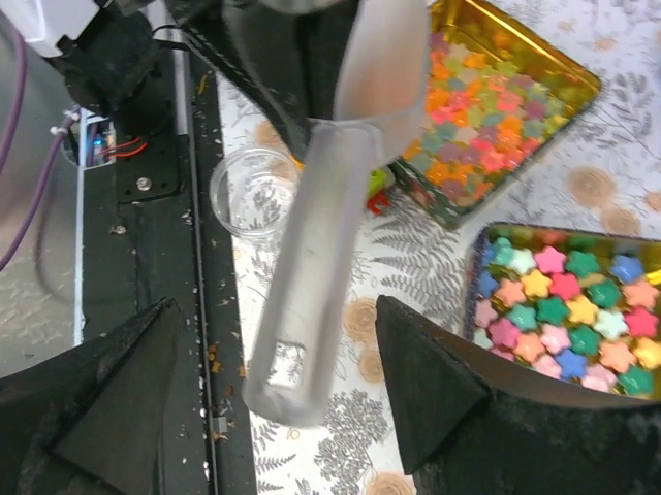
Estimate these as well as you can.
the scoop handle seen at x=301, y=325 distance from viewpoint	5.4 inches
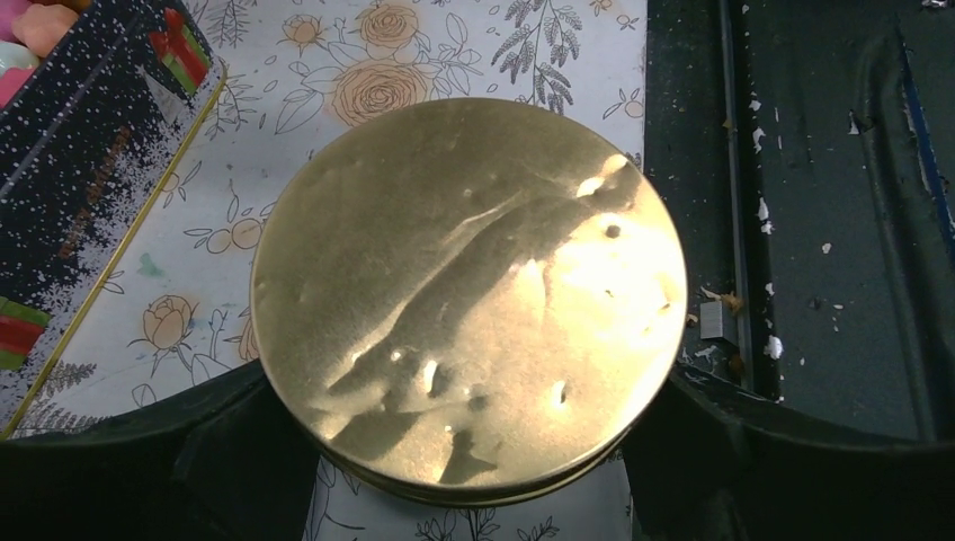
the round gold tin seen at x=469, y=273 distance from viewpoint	3.5 inches
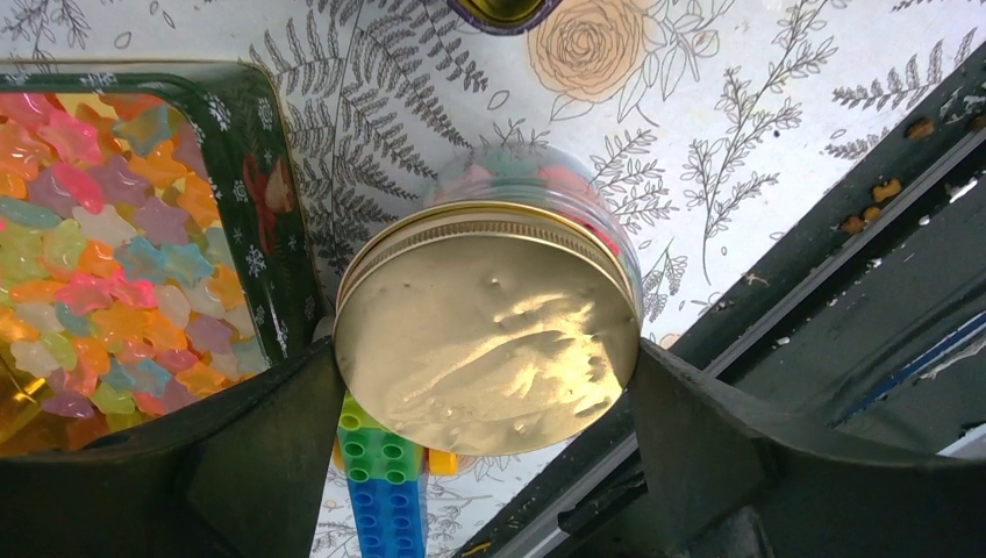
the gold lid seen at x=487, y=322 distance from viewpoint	4.8 inches
